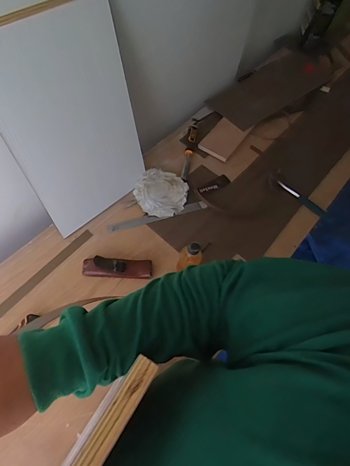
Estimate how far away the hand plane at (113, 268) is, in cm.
84.8
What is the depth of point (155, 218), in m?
0.96
